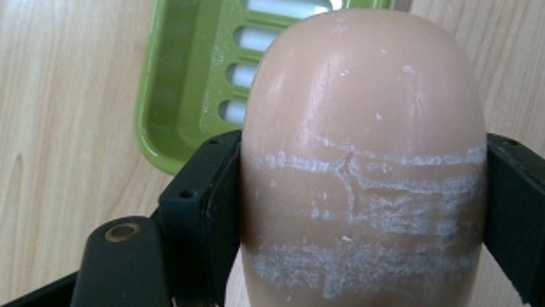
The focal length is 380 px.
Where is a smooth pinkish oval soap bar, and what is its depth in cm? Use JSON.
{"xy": [363, 141], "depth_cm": 7.1}
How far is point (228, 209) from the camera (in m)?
0.079
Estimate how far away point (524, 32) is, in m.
0.163
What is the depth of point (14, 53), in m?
0.203
